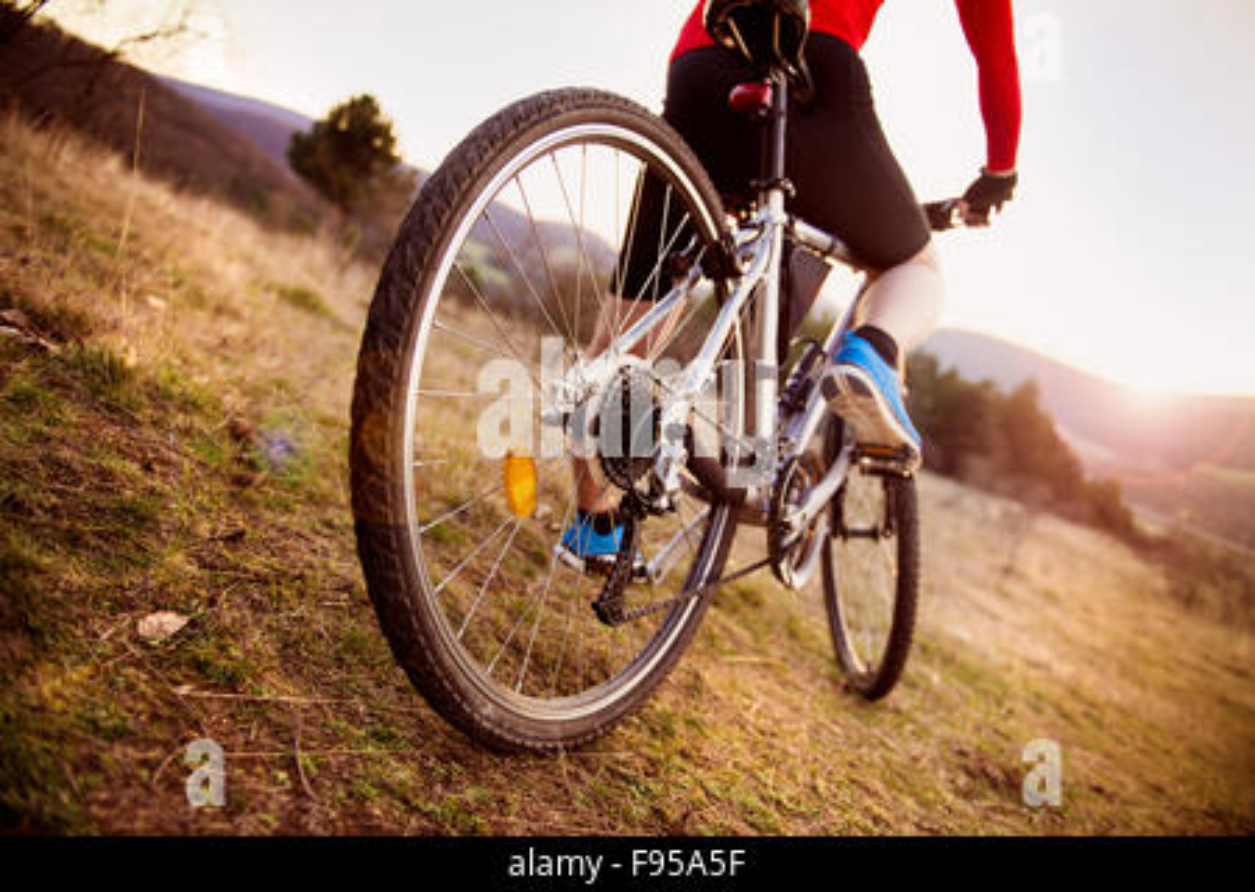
How wide must the gripper open to fit around the blue and white shoe near column 871, row 400? Answer in a sentence. -> Edge to edge, the blue and white shoe near column 871, row 400 spans 91 mm.
